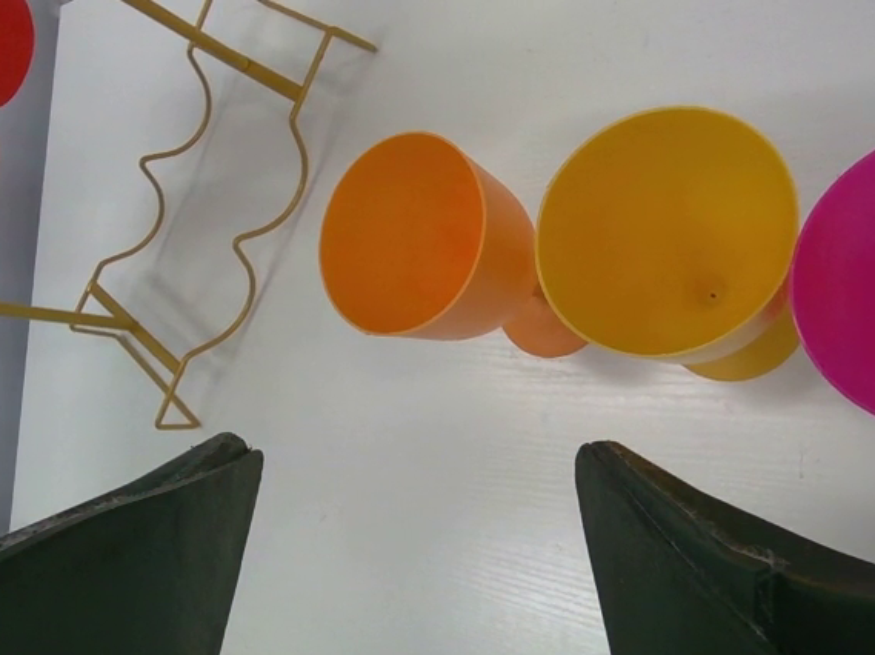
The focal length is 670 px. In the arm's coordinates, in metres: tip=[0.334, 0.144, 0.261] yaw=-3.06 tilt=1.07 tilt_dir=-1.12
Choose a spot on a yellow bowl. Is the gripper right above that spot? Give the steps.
Yellow bowl: pixel (669, 208)
Going straight down, the gripper lands at: (678, 434)
Offset right in the picture ≈ 0.024 m
Offset up in the picture ≈ 0.090 m
Picture right, in the arm's axes = (cos(yaw), sin(yaw)) = (cos(-3.06), sin(-3.06)) = (-0.997, -0.082)
Picture up, in the arm's axes = (-sin(yaw), cos(yaw)) = (0.082, -0.997)
Move = offset right · picture right + offset up · picture up = 0.024 · (-0.997, -0.082) + 0.090 · (0.082, -0.997) = (-0.017, -0.092) m
Target = tip + move = (0.334, 0.144) + (-0.017, -0.092) = (0.317, 0.052) m
Distance to move = √((-0.017)² + (-0.092)²) = 0.094 m
Lined up (within 0.02 m)? 0.094 ≥ 0.02, so no
